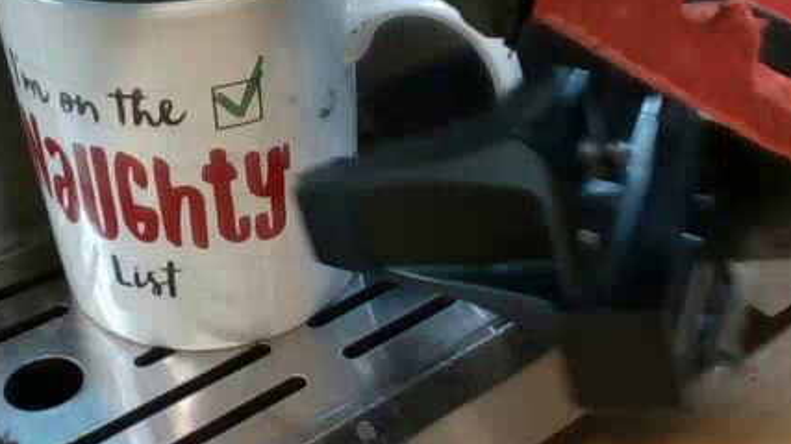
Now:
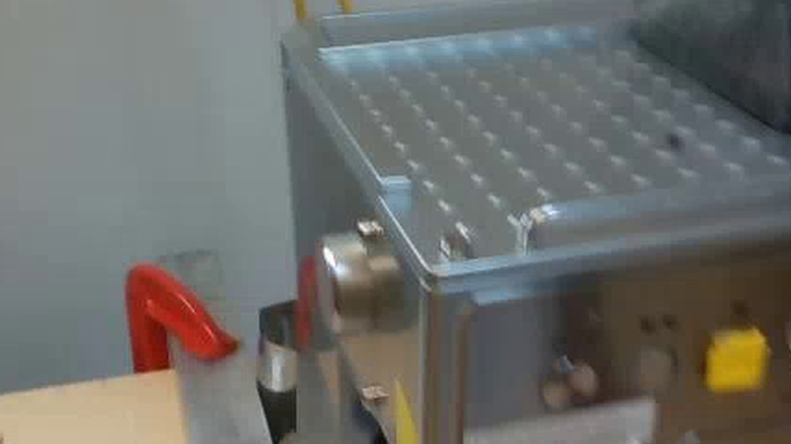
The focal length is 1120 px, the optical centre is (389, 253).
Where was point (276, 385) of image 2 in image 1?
out of view
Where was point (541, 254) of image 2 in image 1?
out of view
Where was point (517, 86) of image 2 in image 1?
out of view
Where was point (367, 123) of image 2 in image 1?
out of view
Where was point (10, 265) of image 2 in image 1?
out of view
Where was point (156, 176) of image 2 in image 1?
out of view
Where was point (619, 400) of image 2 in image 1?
out of view
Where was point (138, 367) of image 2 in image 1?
out of view
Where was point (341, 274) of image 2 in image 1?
out of view
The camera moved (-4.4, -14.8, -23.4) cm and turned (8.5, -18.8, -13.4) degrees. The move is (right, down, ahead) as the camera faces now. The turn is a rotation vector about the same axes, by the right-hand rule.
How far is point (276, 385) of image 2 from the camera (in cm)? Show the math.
In image 1: out of view, so can't triangulate
Estimated depth ≈ 74.4 cm
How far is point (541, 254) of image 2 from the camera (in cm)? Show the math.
In image 1: out of view, so can't triangulate
Estimated depth ≈ 34.5 cm
